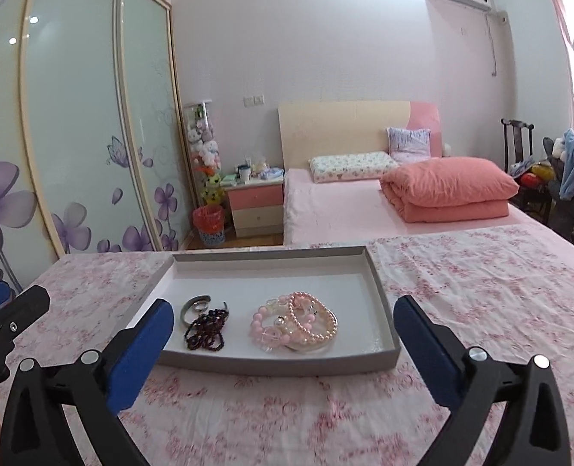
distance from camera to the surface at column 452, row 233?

~45.7 cm

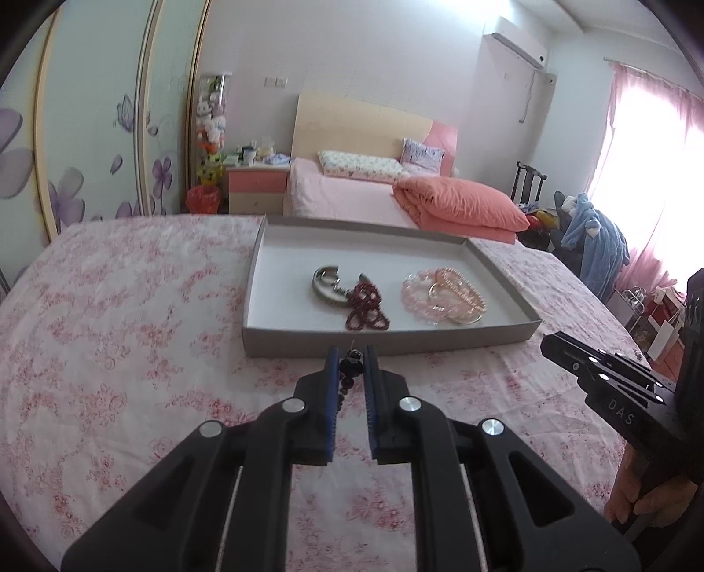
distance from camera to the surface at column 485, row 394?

~21.3 cm

